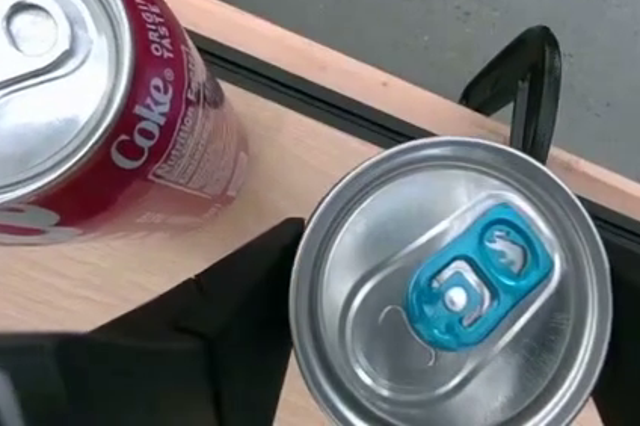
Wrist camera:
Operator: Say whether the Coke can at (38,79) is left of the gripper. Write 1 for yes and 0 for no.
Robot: 1
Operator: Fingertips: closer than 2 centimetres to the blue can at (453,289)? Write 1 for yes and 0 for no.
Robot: 0
